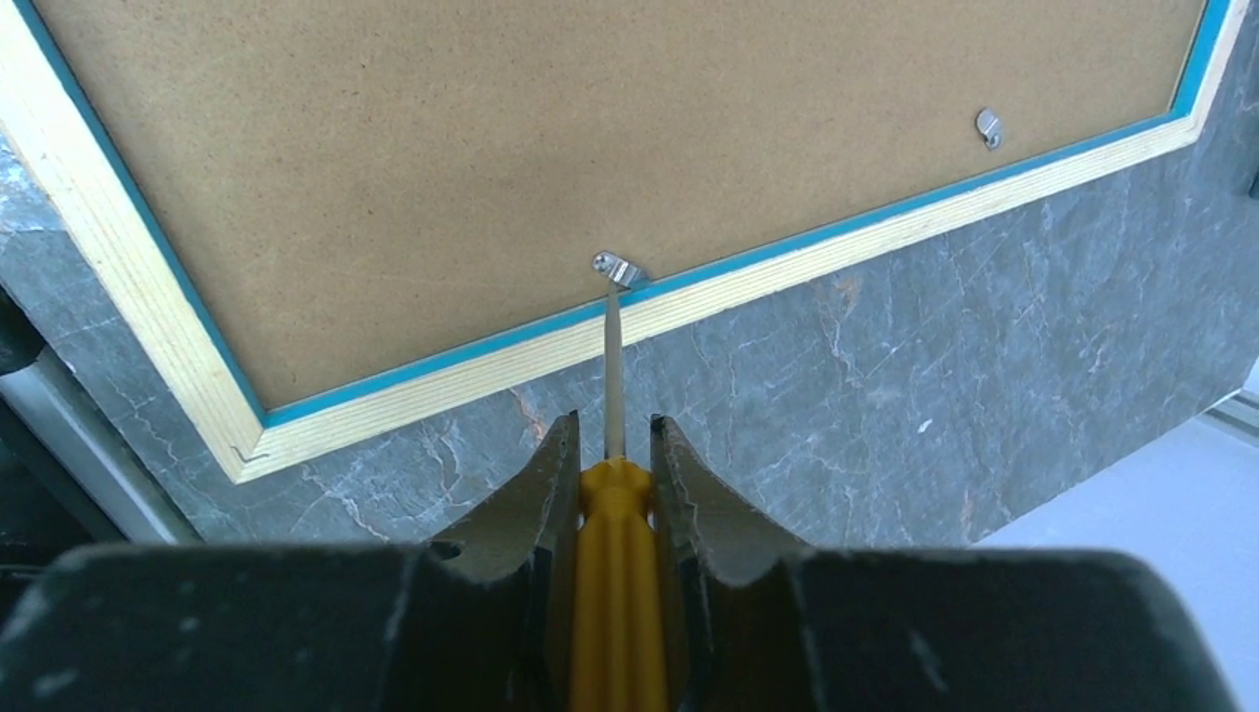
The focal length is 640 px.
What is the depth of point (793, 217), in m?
0.238
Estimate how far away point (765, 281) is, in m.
0.236
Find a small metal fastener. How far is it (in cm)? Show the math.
Location: (613, 267)
Edges: (594, 258), (643, 282)
Size in pixels = sqrt((643 - 594)^2 + (282 - 258)^2) = 55 px
Real size ≈ 2.0 cm
Distance = focal length * real size / size in pixels = 640 * 2.0 / 55 = 23.3 cm
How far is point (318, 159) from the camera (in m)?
0.168
